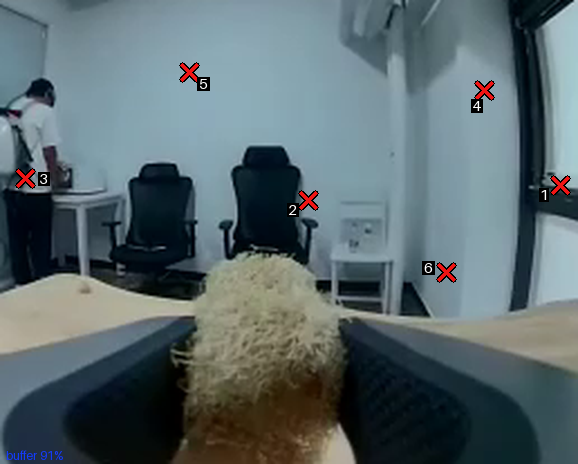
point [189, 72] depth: 2.52 m.
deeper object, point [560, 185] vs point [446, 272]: Point [446, 272].
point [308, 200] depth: 2.63 m.
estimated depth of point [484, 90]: 1.33 m.
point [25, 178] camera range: 1.98 m.
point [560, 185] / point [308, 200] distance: 1.74 m.
